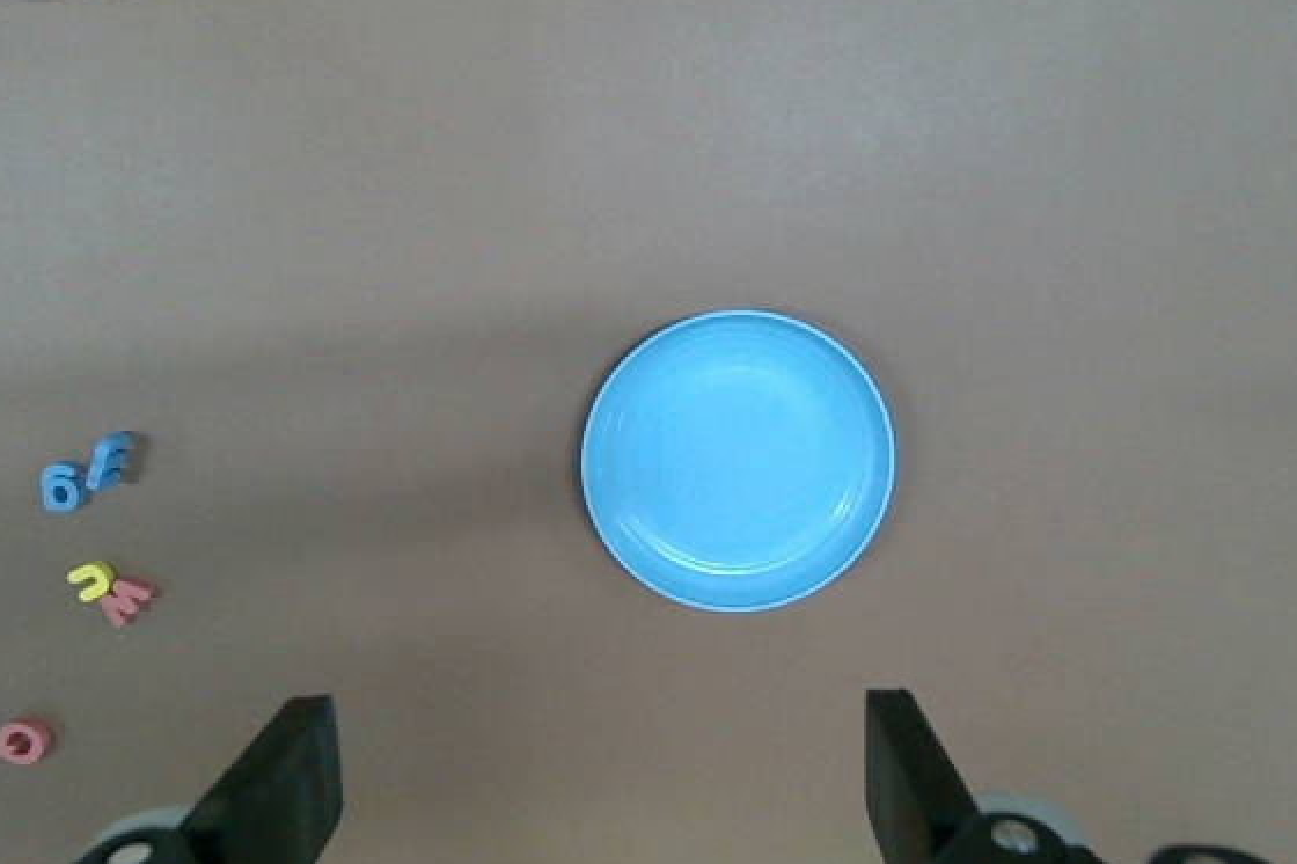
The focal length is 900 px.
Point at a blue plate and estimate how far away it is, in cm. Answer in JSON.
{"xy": [737, 455], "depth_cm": 58.3}
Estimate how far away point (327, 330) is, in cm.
57.4
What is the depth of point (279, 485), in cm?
59.5
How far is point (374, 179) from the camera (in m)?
0.555
